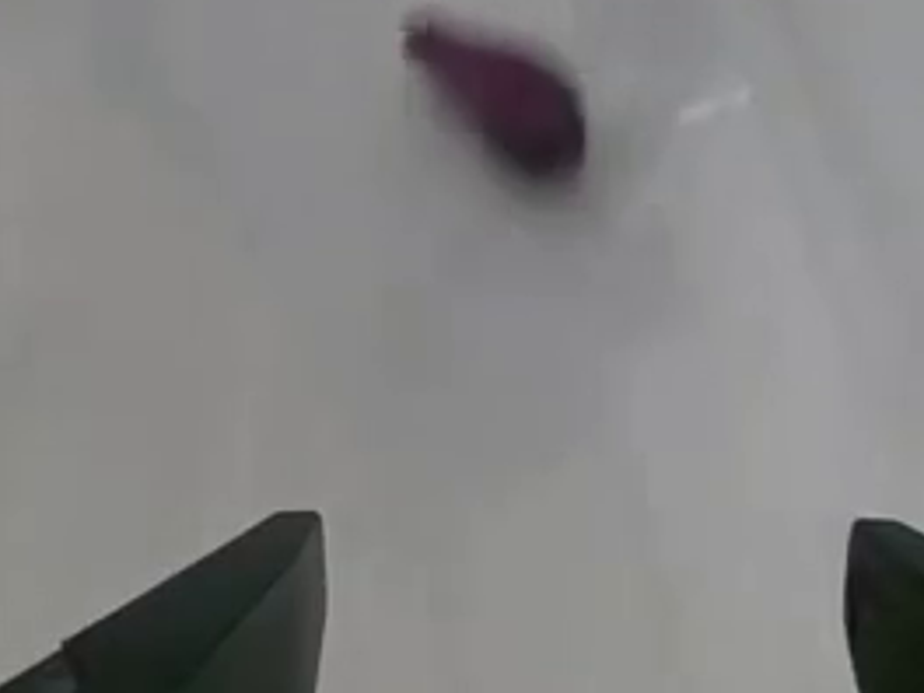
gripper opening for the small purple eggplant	0.9 inches
